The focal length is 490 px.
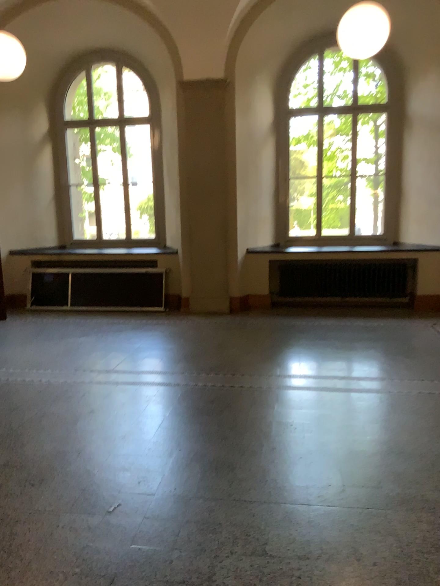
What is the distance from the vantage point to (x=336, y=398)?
381 centimetres

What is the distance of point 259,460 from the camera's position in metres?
2.90

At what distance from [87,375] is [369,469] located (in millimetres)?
2662

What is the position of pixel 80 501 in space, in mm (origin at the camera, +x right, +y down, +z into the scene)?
(-716, 1109, 2514)

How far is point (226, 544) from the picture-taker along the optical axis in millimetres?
2178

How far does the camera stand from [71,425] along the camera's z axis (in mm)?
3404

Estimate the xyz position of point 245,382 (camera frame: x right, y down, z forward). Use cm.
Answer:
(23, 83, 423)

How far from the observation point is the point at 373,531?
2.24m

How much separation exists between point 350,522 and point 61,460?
169 cm

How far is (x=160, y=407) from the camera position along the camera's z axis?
3709 mm

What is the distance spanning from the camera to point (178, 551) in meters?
2.14

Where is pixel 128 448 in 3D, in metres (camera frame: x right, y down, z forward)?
(-0.57, 1.02, 3.06)

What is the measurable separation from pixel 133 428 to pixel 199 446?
543mm

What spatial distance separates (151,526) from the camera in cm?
231

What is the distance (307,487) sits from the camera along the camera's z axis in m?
2.59
